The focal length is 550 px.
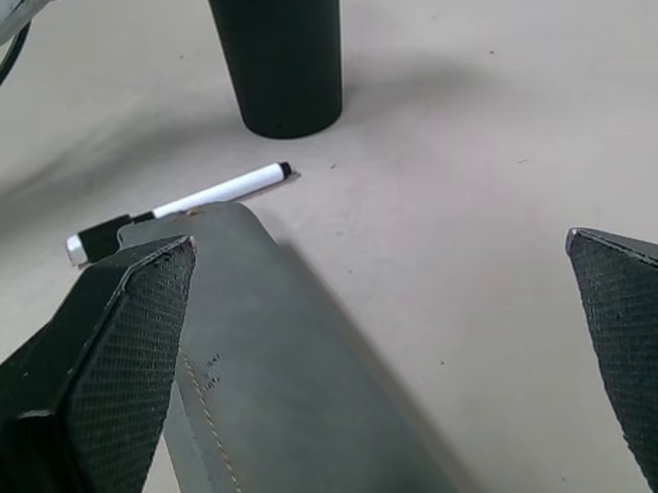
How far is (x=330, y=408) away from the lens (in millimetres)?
154

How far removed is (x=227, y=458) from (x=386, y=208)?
6.00 inches

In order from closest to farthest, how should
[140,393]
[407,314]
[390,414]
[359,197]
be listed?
1. [140,393]
2. [390,414]
3. [407,314]
4. [359,197]

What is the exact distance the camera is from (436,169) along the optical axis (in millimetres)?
286

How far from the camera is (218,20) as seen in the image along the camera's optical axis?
0.293 m

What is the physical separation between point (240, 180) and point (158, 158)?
0.073 meters

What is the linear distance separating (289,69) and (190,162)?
0.078m

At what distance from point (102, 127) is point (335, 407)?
0.938 feet

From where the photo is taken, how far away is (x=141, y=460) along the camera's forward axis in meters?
0.077

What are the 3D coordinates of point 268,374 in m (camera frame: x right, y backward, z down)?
(-0.017, -0.163, 0.037)

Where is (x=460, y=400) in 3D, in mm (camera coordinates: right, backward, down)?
(43, -184, 50)

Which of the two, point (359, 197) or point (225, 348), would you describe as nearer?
point (225, 348)

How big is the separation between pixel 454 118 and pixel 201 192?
0.152 m

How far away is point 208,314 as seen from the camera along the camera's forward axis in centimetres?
18.3

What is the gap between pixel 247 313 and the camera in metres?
0.182

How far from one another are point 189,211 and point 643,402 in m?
0.183

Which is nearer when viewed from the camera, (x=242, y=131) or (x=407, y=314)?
(x=407, y=314)

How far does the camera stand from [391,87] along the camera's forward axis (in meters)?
0.363

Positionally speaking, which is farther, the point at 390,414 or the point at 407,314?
the point at 407,314

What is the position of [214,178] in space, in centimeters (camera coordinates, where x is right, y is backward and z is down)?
(-6.3, -30.3, -3.8)

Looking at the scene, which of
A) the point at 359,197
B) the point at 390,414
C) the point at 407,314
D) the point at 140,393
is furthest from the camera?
the point at 359,197

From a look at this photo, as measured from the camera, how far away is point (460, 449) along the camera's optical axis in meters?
0.171

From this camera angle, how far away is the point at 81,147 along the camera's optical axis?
34.8cm
